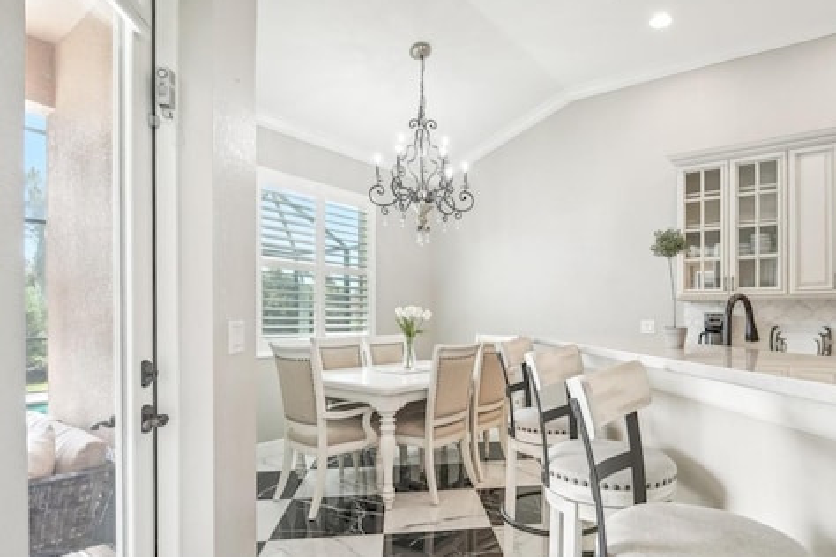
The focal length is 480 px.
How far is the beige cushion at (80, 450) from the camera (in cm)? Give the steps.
Endpoints: (55, 447), (109, 447)
Real size ≈ 13.9 cm
Size in the image = 109 - 55 = 54 px
Distance from the camera = focal length × real size / size in the image = 480 × 13.9 / 54 = 123.6 cm
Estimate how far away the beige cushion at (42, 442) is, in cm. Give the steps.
Endpoints: (39, 413), (41, 478)
Real size ≈ 14.8 cm
Size in the image = √((41 - 39)² + (478 - 413)²) = 65 px
Distance from the camera = focal length × real size / size in the image = 480 × 14.8 / 65 = 109.3 cm
